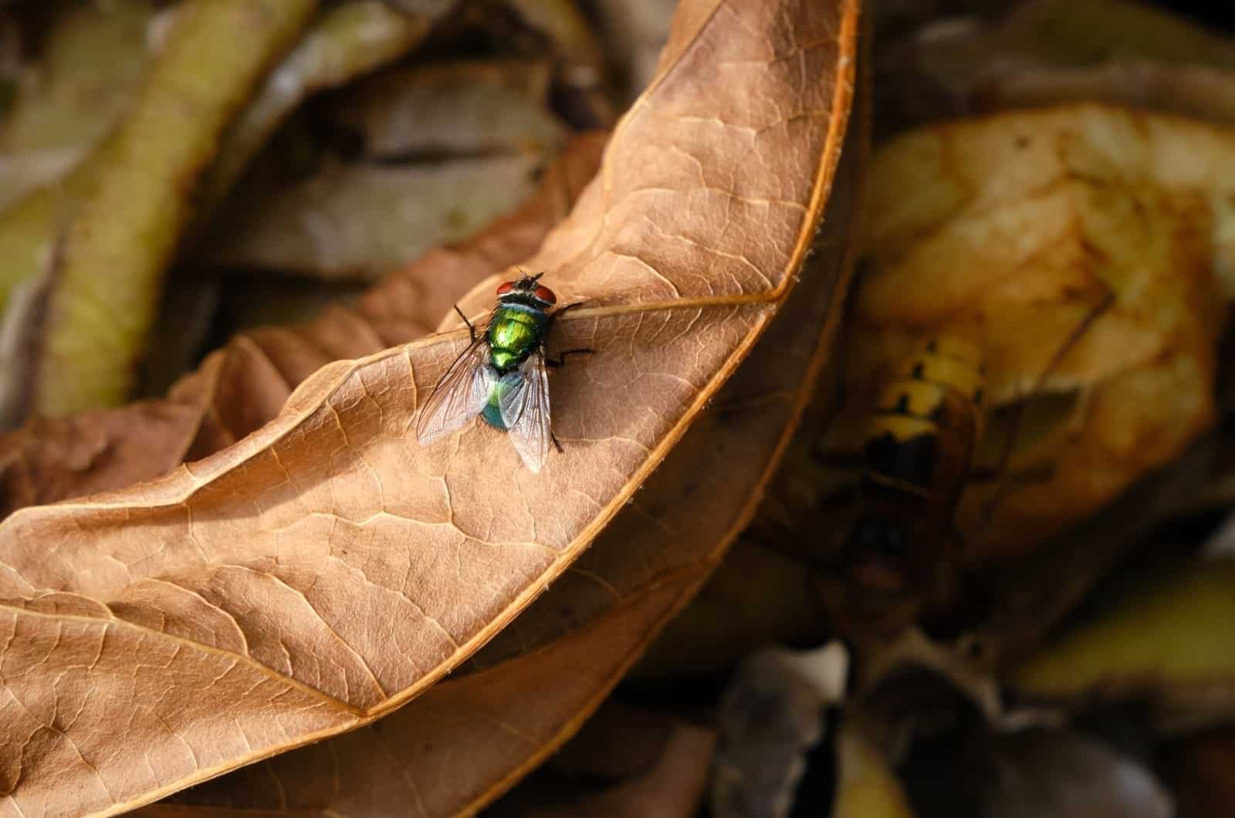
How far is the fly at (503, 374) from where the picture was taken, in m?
Around 0.09 m
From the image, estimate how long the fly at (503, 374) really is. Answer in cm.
Around 1 cm
